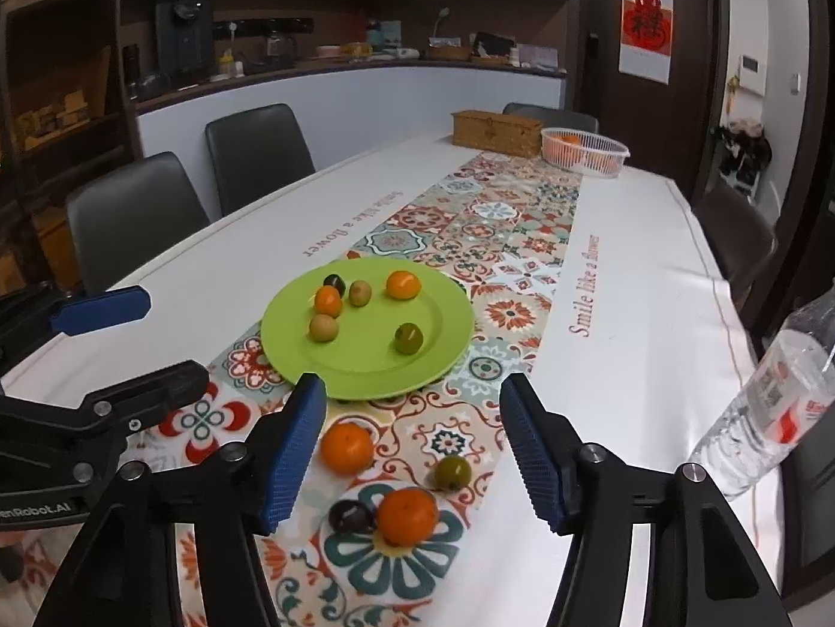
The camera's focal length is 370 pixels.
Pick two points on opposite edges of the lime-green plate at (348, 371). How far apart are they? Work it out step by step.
Actual size ~ 21.5 cm
Edge pixels: (261, 338), (473, 317)
Apparent size = sqrt((473 - 261)**2 + (338 - 317)**2) = 213 px
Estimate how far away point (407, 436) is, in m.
0.278
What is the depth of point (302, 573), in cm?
17.9
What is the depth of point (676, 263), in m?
0.507
